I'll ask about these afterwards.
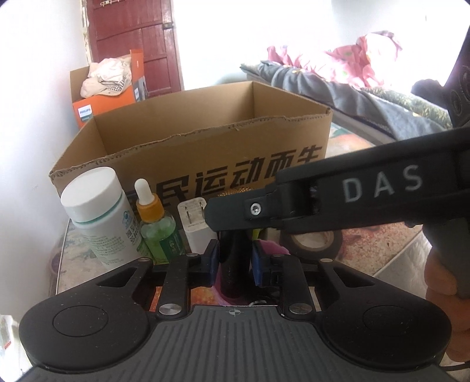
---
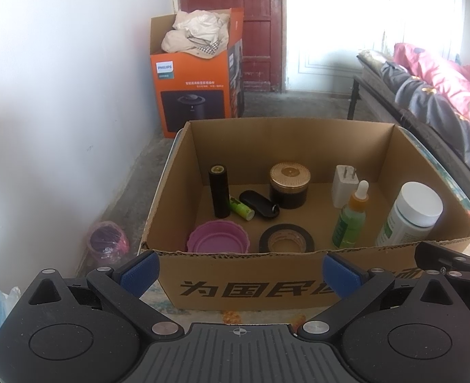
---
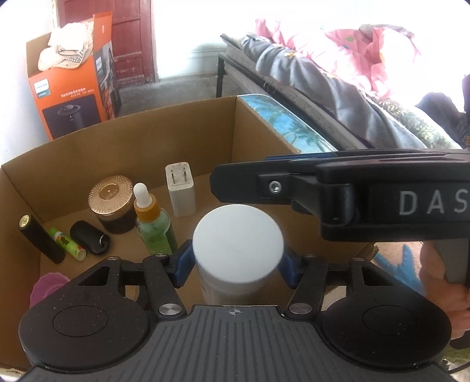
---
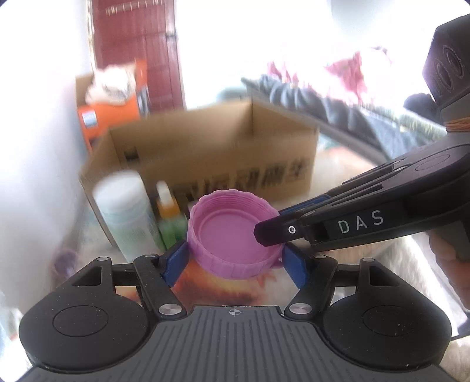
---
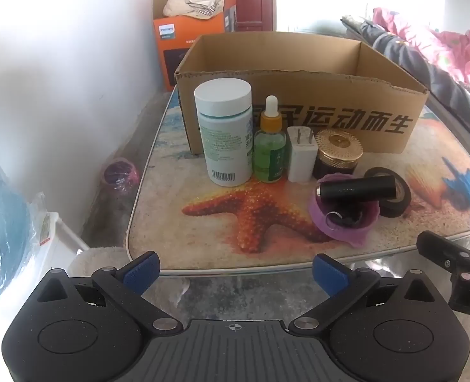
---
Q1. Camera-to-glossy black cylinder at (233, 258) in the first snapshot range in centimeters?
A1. Around 12.5cm

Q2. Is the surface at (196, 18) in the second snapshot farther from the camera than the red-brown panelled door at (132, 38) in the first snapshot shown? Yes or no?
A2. No

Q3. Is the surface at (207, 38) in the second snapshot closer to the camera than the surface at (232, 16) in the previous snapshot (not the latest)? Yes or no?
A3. Yes

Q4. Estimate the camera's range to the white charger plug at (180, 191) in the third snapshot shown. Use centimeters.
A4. Around 21.7cm

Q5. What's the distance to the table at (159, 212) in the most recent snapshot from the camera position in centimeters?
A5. Around 24.1cm

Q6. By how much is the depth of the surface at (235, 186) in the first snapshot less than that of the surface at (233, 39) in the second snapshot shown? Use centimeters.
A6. 90.8cm

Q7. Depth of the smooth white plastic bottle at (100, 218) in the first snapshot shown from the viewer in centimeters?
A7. Around 13.5cm

